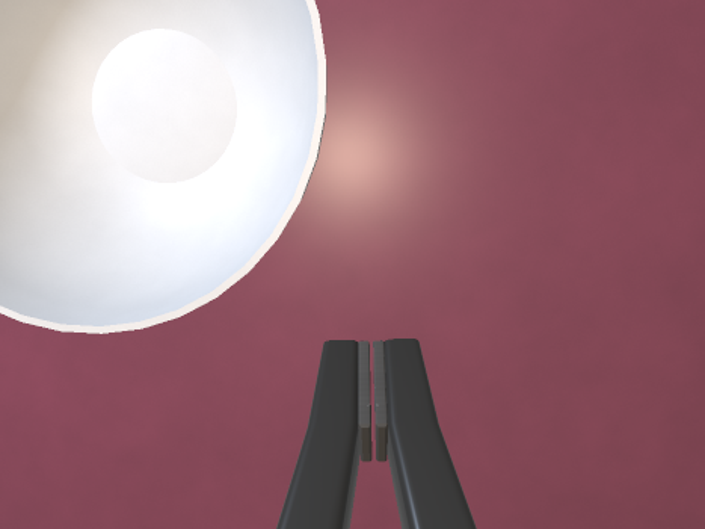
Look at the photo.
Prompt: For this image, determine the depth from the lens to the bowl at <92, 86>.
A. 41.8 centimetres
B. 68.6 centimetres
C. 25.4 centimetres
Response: C. 25.4 centimetres

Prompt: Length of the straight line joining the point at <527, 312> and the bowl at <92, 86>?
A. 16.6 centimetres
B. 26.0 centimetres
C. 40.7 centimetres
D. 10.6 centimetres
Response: B. 26.0 centimetres

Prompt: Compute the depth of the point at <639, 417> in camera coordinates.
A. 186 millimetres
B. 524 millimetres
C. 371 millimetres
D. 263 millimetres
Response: D. 263 millimetres

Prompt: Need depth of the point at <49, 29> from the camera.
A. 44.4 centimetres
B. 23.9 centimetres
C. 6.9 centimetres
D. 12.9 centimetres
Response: B. 23.9 centimetres

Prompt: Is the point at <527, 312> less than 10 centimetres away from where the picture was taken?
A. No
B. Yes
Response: A. No

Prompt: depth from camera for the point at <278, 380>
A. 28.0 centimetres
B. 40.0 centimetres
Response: A. 28.0 centimetres

